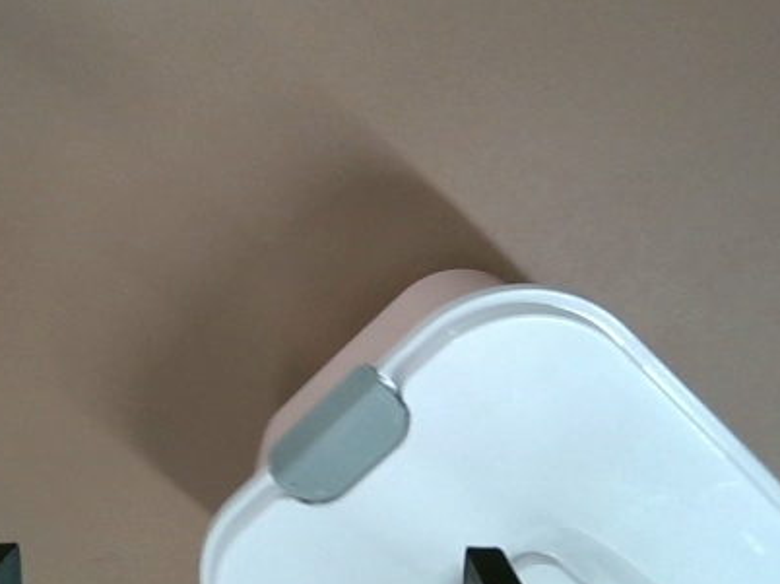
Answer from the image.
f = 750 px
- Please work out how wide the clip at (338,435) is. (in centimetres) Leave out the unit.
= 3.6
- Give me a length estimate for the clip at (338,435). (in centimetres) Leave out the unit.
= 6.7
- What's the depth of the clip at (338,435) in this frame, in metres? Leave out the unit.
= 0.318
